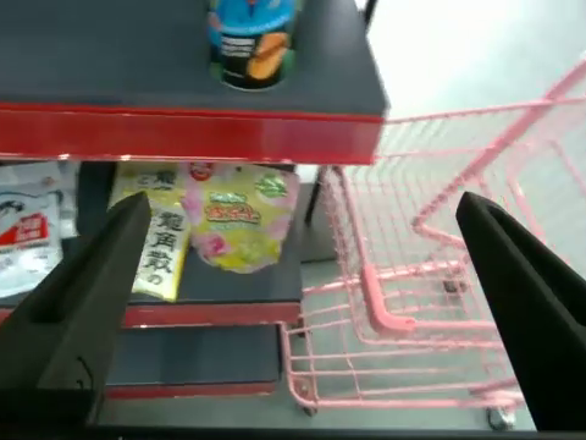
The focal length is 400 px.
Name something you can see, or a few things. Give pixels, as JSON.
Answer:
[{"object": "pink cart", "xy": [385, 320]}]

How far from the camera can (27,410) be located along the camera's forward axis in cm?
5.8

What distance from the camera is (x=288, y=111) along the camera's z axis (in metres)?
0.291

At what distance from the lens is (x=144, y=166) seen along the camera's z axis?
28.75 inches

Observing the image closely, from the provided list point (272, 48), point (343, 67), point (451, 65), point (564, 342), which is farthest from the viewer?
point (451, 65)

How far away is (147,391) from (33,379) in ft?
3.360

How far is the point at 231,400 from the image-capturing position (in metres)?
1.041

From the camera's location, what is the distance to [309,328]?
113.8 cm

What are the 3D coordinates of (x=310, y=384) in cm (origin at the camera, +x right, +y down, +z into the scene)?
(4.2, 40.7, 100.0)

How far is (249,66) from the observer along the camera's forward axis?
0.887 ft

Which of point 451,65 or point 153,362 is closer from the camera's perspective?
point 153,362

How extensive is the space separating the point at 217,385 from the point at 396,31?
1975 mm

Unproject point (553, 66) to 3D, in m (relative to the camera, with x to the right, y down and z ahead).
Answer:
(1.358, -0.802, 2.187)

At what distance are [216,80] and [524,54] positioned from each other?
2430mm

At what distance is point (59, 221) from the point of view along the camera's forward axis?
2.086 feet

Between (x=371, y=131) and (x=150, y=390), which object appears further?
(x=150, y=390)

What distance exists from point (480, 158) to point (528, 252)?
717mm

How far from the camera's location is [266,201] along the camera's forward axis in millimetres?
556
